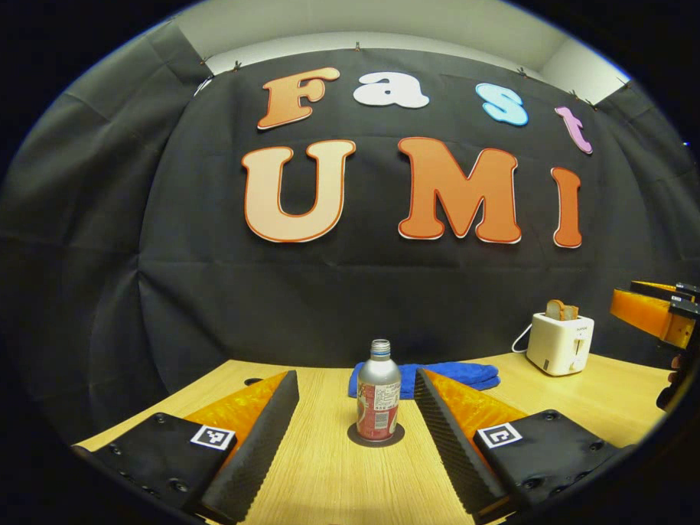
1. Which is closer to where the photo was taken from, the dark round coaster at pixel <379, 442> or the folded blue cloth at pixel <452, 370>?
The dark round coaster
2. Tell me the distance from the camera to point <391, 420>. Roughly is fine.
Approx. 243mm
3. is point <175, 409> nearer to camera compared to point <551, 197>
Yep
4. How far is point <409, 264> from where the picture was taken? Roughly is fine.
Approx. 502mm
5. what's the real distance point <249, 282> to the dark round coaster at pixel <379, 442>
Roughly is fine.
Approx. 440mm
